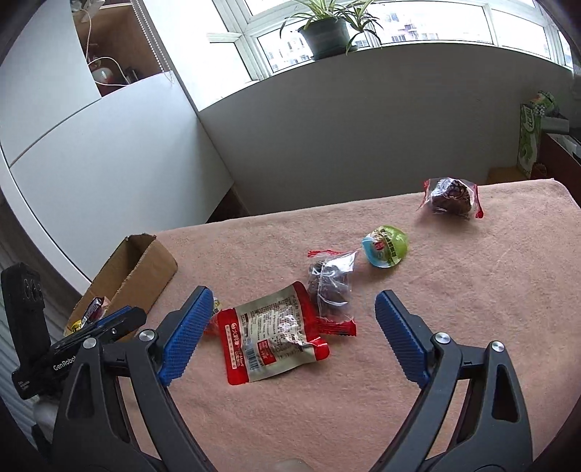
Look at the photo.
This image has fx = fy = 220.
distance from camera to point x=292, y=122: 638mm
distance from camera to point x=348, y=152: 660mm
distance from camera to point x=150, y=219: 510mm
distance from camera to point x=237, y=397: 148mm
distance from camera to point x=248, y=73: 1117mm
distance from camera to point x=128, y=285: 241mm
